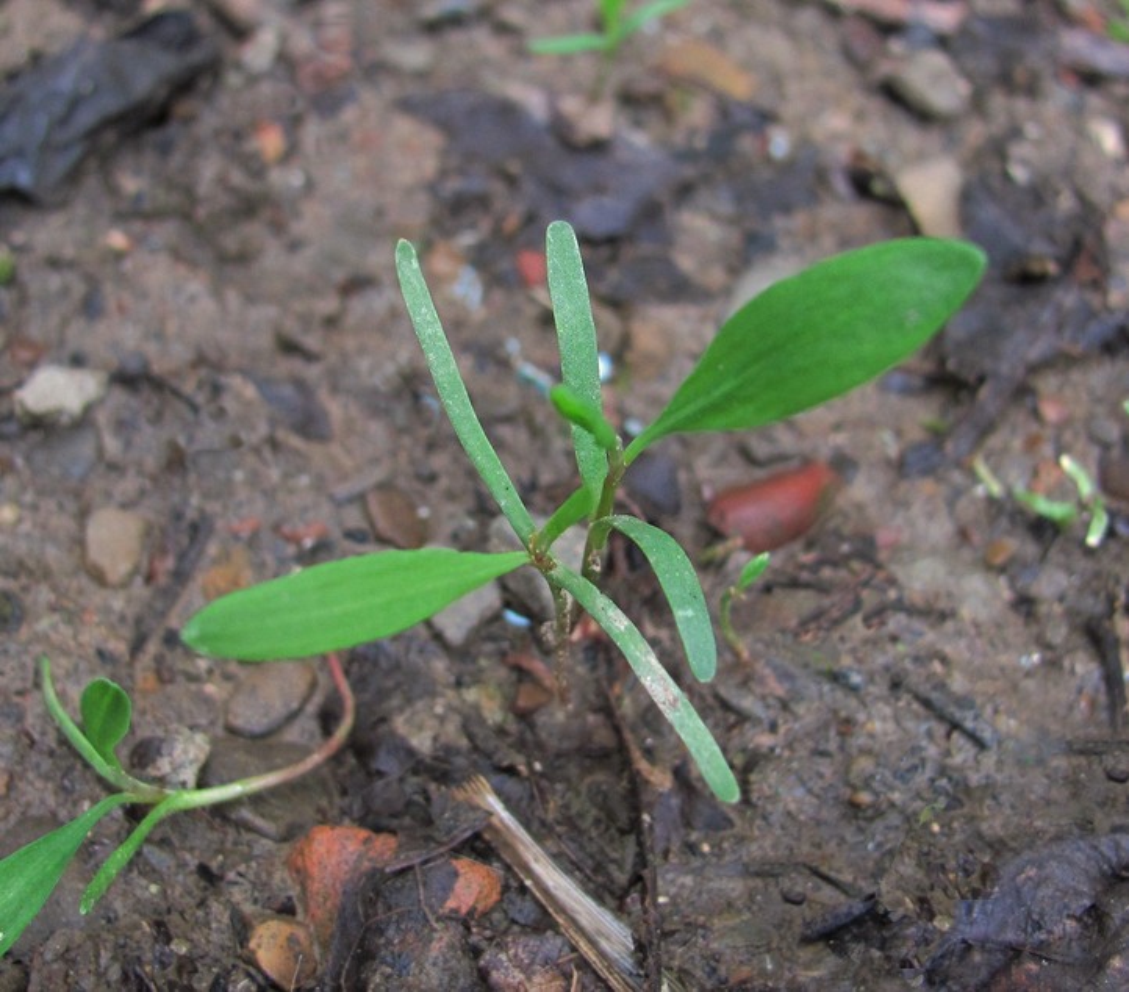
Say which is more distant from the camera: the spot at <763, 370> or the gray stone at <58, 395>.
The gray stone at <58, 395>.
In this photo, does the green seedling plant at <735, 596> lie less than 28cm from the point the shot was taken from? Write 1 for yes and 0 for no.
1
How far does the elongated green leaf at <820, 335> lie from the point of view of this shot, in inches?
Roughly 5.1in.
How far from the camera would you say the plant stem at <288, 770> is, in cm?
Roughly 15.5cm.
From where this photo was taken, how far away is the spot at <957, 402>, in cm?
Roughly 18.7cm.
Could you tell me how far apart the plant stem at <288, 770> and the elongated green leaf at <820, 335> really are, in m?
Roughly 0.063m.
